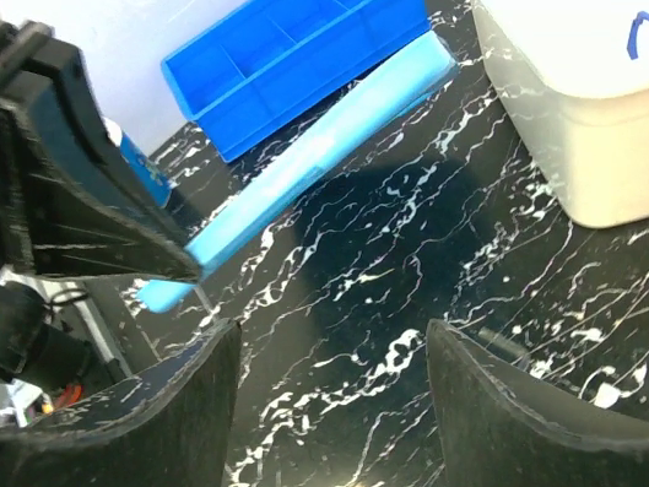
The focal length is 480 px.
### Approach-axis distance from fingertips to the white tub at (607, 123), please. Measure in millimetres. Digits only.
184

### The white tub at (607, 123) is on the left or the right of the end effector?
right

